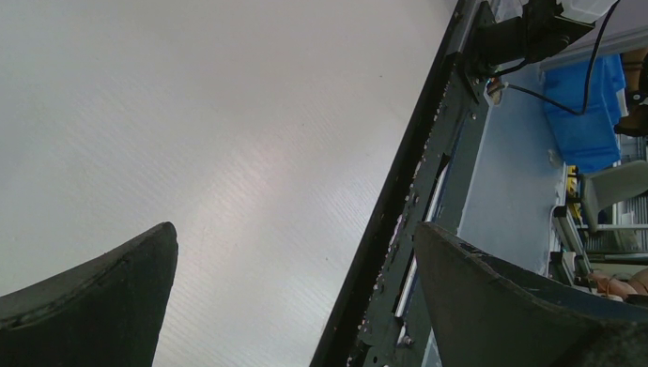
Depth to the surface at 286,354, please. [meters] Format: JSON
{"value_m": 0.311}
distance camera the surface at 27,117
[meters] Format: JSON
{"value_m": 0.196}
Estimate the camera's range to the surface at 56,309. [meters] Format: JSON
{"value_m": 0.073}
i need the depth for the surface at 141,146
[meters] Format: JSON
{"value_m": 0.240}
